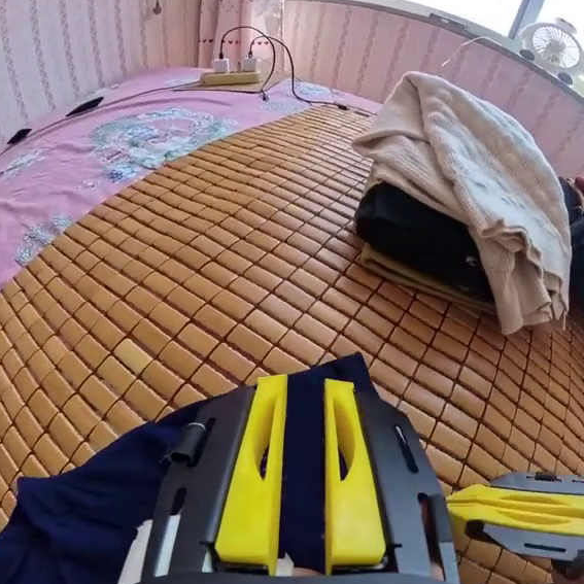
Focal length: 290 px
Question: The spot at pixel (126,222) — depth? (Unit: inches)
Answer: 13.5 inches

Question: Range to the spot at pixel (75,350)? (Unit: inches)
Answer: 8.9 inches

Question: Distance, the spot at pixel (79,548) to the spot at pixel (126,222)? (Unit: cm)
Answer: 35.2 centimetres

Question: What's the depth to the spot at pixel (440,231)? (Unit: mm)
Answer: 261 millimetres

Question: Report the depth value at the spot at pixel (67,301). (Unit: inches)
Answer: 10.3 inches

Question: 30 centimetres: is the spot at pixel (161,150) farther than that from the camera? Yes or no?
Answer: yes

